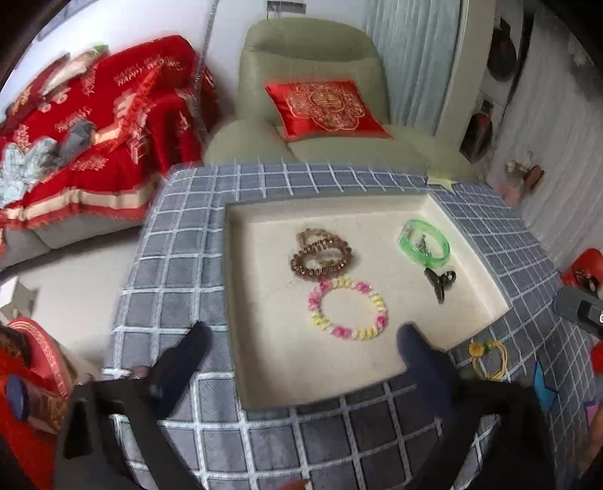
In this image, the spot at pixel [292, 202] is behind the spot at pixel [218, 316] by roughly 71 millimetres.
The spot at pixel [236, 69] sits 1040 millimetres from the camera.
Between the spot at pixel [314, 186] and the spot at pixel [317, 98], the one that lies farther from the camera is the spot at pixel [317, 98].
From the lens, the spot at pixel [277, 268] is about 232 millimetres away.
As far as I can tell, the spot at pixel [447, 123] is 932 millimetres from the camera.
